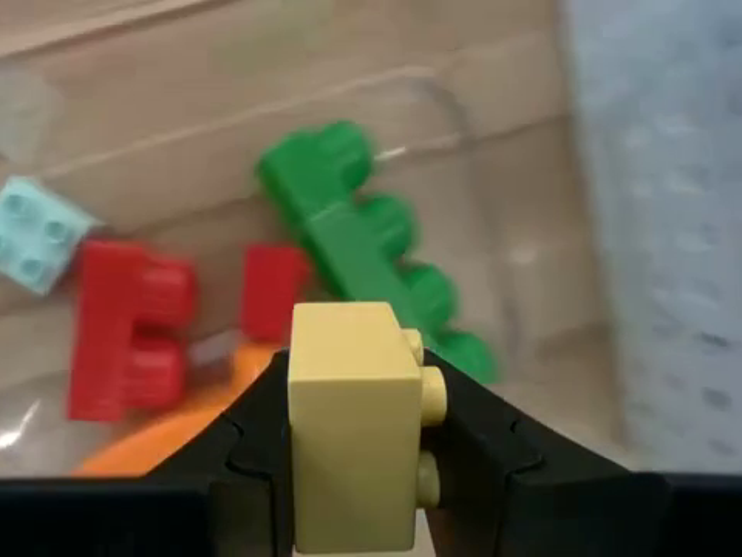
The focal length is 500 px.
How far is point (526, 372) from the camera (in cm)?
22.8
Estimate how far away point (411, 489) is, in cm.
7.9
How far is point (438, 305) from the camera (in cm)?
18.8
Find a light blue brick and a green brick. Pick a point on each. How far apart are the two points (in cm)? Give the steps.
Light blue brick: at (33, 229), depth ≈ 17.9 cm
Green brick: at (356, 232), depth ≈ 18.0 cm
Difference in the image plane ≈ 11.6 cm
Depth difference = 18.0 - 17.9 = 0.1 cm
Total distance = sqrt(difference in the image plane^2 + depth difference^2) = sqrt(11.6^2 + 0.1^2) = 11.6 cm
